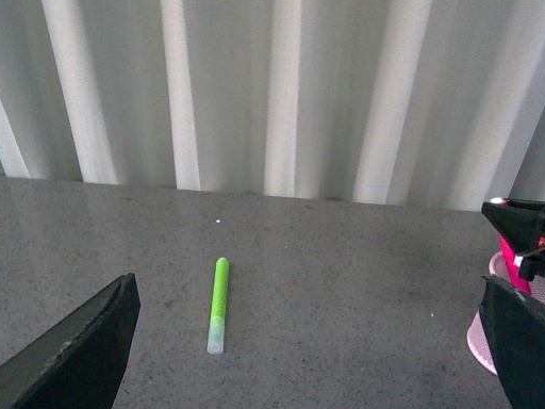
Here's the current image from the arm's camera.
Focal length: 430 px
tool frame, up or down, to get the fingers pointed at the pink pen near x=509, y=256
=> It's down.
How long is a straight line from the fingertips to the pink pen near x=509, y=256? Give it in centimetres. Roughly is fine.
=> Close to 35 centimetres.
